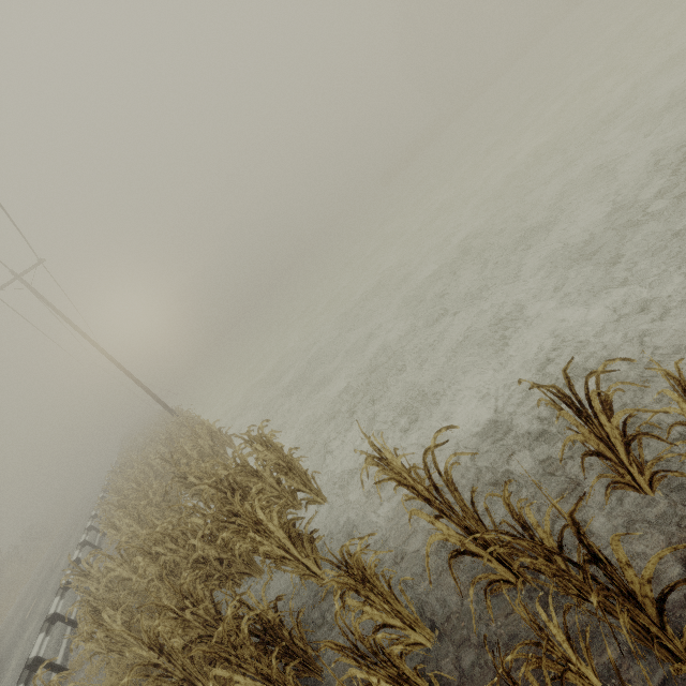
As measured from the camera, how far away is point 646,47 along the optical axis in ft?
41.3

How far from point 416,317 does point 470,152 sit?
20.7 m

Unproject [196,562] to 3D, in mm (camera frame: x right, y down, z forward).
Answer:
(-2613, 3914, 6125)

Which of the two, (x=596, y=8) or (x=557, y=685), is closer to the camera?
(x=557, y=685)

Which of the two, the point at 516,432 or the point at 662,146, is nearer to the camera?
the point at 516,432

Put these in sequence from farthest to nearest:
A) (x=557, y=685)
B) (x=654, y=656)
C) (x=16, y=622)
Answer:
(x=16, y=622) → (x=557, y=685) → (x=654, y=656)

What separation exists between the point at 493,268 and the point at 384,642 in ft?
25.5

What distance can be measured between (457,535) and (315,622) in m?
3.14

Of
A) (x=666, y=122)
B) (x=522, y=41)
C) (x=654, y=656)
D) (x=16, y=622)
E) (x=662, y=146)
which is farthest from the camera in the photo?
(x=522, y=41)

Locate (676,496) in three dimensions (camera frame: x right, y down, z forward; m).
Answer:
(2.89, 1.33, 2.97)

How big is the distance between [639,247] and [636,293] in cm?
117

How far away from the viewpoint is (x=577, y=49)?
23.3 m

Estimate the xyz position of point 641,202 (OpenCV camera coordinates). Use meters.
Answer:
(5.46, -2.58, 6.27)

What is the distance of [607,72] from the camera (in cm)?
1402

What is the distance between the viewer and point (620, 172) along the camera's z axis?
7.57m

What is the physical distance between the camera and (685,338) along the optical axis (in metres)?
3.93

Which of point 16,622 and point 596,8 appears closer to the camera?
point 16,622

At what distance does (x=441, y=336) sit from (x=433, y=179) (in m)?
24.1

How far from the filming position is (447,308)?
879 cm

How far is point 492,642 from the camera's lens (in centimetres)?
313

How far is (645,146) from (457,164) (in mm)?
19188
